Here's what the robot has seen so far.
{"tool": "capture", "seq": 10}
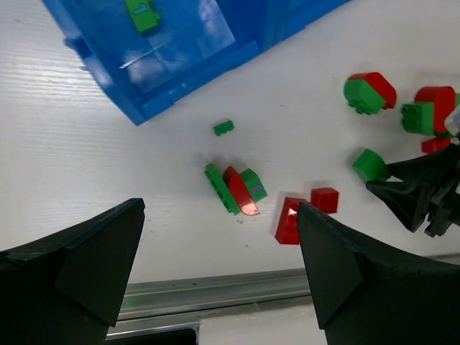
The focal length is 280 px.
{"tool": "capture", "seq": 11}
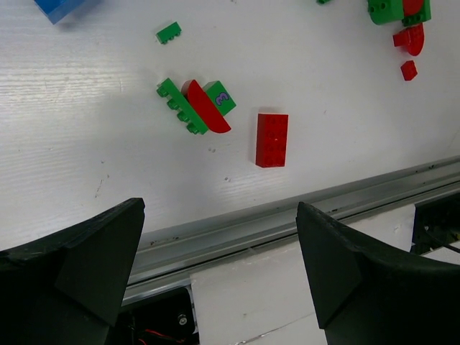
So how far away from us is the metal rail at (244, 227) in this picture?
379 millimeters

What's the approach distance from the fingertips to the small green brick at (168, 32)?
201 millimeters

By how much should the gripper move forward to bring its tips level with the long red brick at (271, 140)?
163 millimeters

